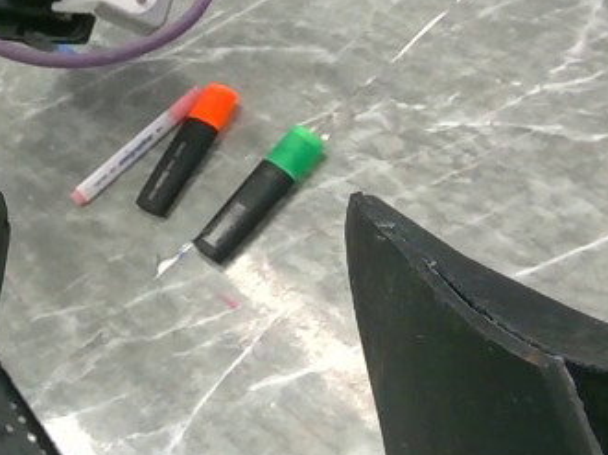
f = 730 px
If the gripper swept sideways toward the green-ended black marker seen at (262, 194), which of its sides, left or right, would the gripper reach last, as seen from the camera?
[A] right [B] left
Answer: [A] right
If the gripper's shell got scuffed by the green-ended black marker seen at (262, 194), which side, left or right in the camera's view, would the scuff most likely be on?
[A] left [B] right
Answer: [B] right
